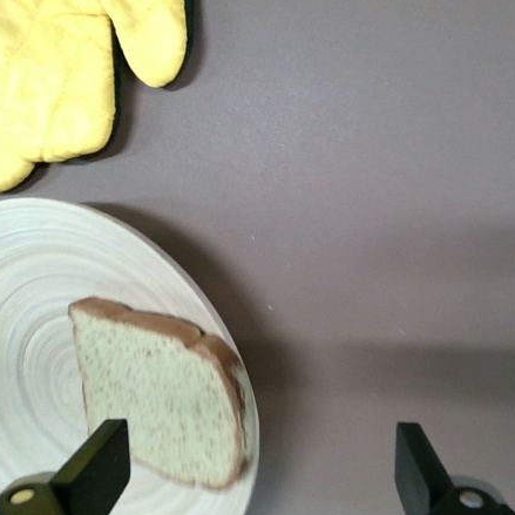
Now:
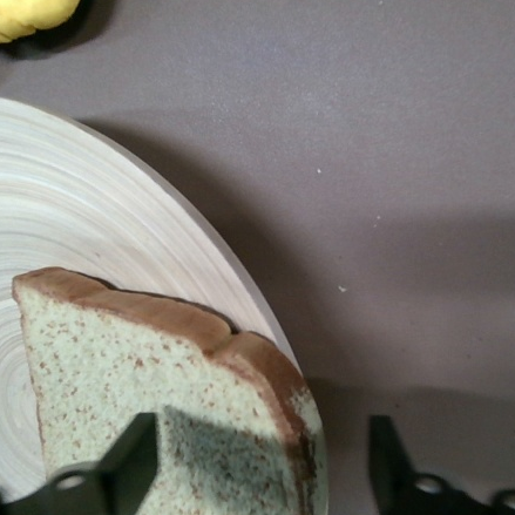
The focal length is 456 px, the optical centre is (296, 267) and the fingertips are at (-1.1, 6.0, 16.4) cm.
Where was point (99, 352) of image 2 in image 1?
[124, 348]
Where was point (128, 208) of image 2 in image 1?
[140, 264]
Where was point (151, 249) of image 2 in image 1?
[153, 286]
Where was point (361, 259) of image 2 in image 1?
[279, 290]
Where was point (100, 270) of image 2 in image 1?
[122, 298]
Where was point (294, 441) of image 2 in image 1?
[232, 391]
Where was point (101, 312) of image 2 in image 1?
[126, 324]
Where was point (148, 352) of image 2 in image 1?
[154, 347]
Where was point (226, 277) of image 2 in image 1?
[197, 303]
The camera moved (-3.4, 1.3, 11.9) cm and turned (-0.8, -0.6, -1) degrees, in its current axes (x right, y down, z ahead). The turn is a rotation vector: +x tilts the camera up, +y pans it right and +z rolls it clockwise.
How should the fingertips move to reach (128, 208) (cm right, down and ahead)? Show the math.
Match in image 1: (140, 264)
Lens distortion: small
Without the rotation = (140, 264) rotated by (0.8, 0.6, 1) degrees = (145, 255)
Parallax in y = 255 - 208 = 47 px
Pixels from centre = 255 - 267 = -12 px
Depth = (focal length · move down - pixels from centre · move ahead) / parallax = (456 · 1.3 - (-12) · 11.9) / 47 = (592.8 - (-142.8)) / 47 = 735.6 / 47 = 15.7 cm
Right of the camera = (x - centre x) · depth / focal length = (128 - 296) · 15.7 / 456 = -5.8 cm
Down from the camera = (y - centre y) · depth / focal length = (208 - 267) · 15.7 / 456 = -2.0 cm
Offset = (right, down, depth) - fingertips = (-5.8, -2.0, 15.7) - (-1.1, 6.0, 16.4) = (-4.7, -8.0, -0.7) cm
If I closed now, would that point be between the fingertips? no
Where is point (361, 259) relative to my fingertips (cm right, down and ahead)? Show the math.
Match in image 1: (279, 290)
Lens distortion: small
Without the rotation = (279, 290) rotated by (0.8, 0.6, 1) degrees = (283, 283)
Parallax in x = 283 - 361 = -78 px
Pixels from centre = 283 - 296 = -13 px
Depth = (focal length · move right - pixels from centre · move ahead) / parallax = (456 · (-3.4) - (-13) · 11.9) / (-78) = (-1550.4 - (-154.7)) / (-78) = -1395.7 / (-78) = 17.9 cm
Right of the camera = (x - centre x) · depth / focal length = (361 - 296) · 17.9 / 456 = 2.6 cm
Down from the camera = (y - centre y) · depth / focal length = (259 - 267) · 17.9 / 456 = -0.3 cm
Offset = (right, down, depth) - fingertips = (2.6, -0.3, 17.9) - (-1.1, 6.0, 16.4) = (3.7, -6.3, 1.5) cm
If I closed now, would that point be between the fingertips? no
